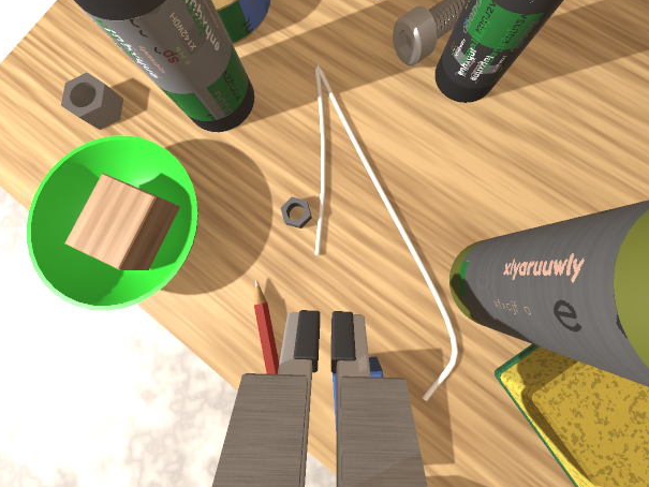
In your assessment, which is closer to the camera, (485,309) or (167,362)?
(485,309)

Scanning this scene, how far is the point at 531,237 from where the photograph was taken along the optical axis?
112 mm

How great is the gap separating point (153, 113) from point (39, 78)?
0.109 metres

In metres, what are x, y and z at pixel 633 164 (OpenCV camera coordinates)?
(0.221, -0.056, 0.178)

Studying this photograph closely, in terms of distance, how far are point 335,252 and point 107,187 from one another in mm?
157

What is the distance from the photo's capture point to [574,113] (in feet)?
0.610

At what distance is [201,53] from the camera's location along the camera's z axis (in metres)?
0.142

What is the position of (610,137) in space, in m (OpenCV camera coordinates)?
(0.208, -0.077, 0.182)

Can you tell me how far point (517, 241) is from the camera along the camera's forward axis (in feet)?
0.395

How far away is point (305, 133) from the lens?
0.653 feet

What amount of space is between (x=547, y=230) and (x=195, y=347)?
219 millimetres

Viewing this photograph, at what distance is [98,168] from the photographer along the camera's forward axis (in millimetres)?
189

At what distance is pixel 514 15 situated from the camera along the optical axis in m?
0.128

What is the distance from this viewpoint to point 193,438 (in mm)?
179

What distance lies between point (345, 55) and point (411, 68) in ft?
0.173

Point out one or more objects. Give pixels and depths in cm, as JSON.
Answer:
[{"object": "bowl", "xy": [69, 201], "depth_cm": 18.8}, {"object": "sponge", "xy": [595, 425], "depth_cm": 12.9}, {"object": "bottle", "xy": [581, 289], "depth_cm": 7.8}, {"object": "nut", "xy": [290, 207], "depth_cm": 18.7}, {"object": "pencil", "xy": [265, 331], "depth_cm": 17.4}, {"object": "block", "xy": [122, 224], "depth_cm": 16.6}]

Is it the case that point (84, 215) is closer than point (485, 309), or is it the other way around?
point (485, 309)
